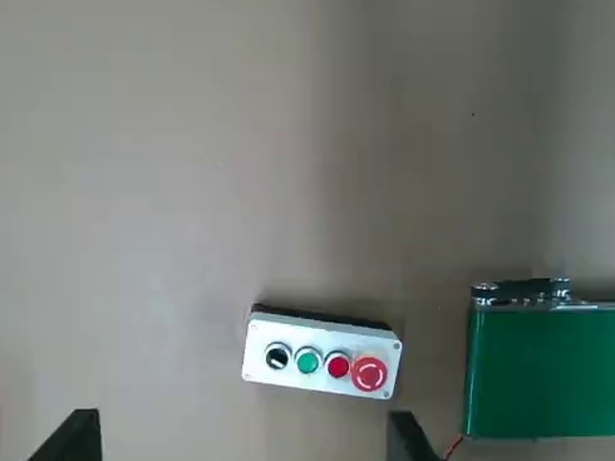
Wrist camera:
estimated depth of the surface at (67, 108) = 54 centimeters
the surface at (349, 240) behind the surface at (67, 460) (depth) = 47 centimeters
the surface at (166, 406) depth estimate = 59 centimeters
